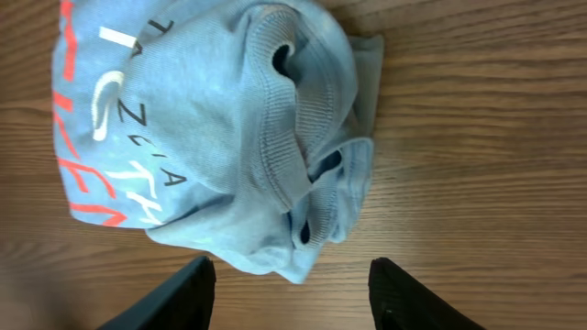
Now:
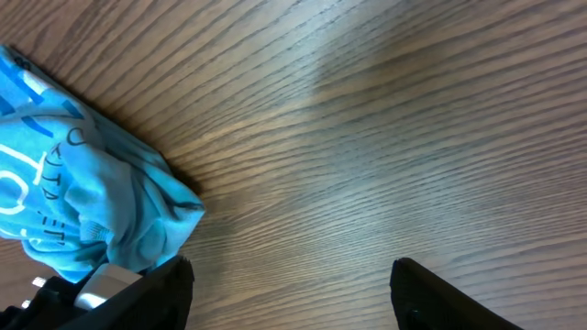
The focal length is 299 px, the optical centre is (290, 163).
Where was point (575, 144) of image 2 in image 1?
out of view
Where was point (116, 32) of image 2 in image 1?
out of view
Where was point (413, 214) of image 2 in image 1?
[566, 218]
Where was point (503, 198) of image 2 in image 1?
out of view
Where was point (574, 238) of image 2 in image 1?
out of view
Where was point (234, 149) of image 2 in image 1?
[402, 87]
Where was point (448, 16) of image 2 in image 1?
out of view
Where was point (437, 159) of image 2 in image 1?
out of view
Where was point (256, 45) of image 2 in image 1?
out of view
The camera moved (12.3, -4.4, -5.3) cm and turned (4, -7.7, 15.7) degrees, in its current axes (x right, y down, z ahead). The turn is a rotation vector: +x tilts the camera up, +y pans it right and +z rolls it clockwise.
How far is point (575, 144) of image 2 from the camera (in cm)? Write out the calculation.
Match in image 1: out of view, so can't triangulate
Depth by eye ≈ 17.7 cm
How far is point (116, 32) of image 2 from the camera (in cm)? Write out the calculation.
Match in image 1: out of view, so can't triangulate
Depth by eye ≈ 20.6 cm
